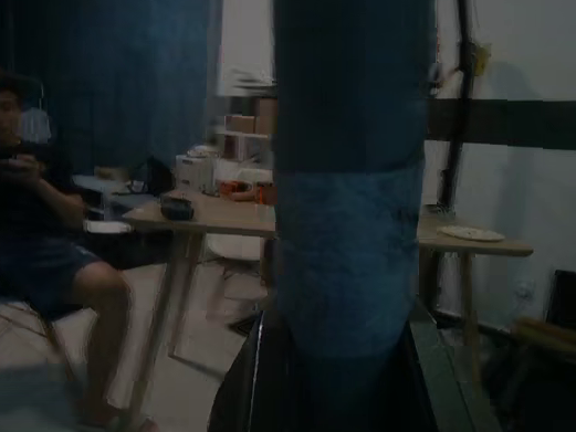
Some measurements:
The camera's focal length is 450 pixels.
depth of the surface at 90,295 The depth of the surface at 90,295 is 1.21 m.
farther from camera: the surface at 13,103 than the surface at 177,228? (yes/no) Yes.
Could you work out the distance between the surface at 74,276 and the surface at 43,187? The direct distance between the surface at 74,276 and the surface at 43,187 works out to 0.33 m.
Give the depth of the surface at 43,187 relative to the camera. By my estimate, the surface at 43,187 is 1.37 m from the camera.
